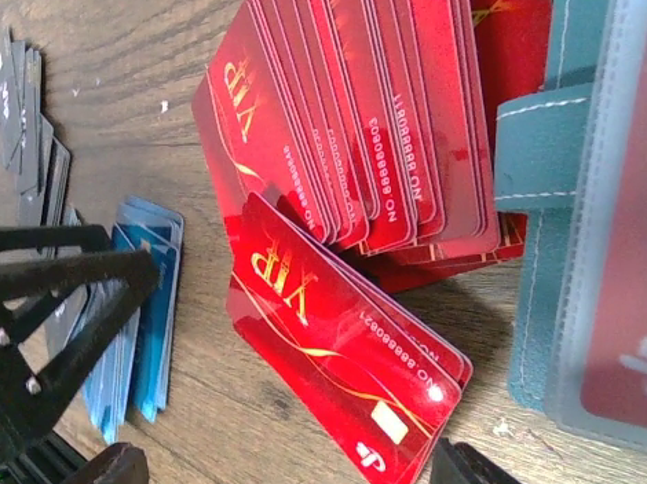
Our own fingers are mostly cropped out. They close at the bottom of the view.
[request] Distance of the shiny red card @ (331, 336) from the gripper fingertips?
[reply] 61 millimetres
